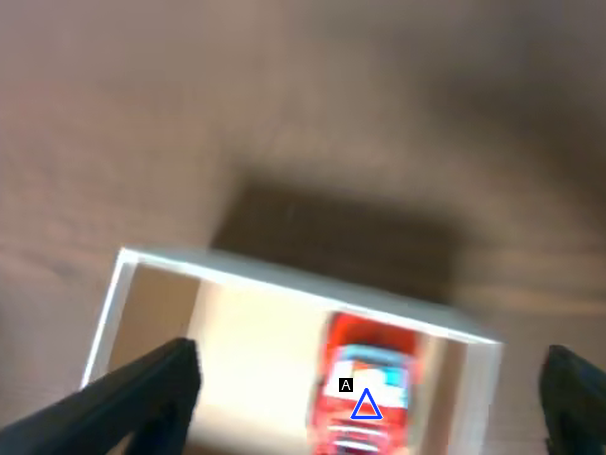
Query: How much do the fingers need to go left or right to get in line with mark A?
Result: That's 0.001 meters to the right.
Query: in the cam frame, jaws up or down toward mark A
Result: Down, as the camera sees it.
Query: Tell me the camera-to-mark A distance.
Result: I'd estimate 0.227 meters.
